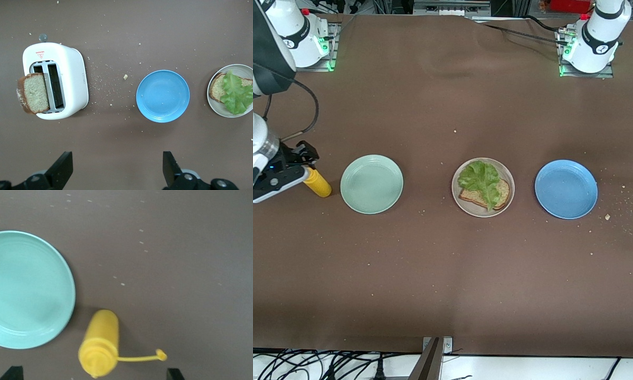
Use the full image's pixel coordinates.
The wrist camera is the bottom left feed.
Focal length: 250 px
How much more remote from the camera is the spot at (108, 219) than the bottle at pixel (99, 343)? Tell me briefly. It's 11.0 centimetres farther away.
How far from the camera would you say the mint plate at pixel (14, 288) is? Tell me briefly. That's 40.9 centimetres.
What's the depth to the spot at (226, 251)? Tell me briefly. It's about 41.9 centimetres away.
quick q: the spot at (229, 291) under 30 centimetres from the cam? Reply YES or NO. NO
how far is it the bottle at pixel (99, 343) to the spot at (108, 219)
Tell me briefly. ~20.8 centimetres
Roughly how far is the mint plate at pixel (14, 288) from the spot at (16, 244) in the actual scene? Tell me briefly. Estimated: 7.6 centimetres.
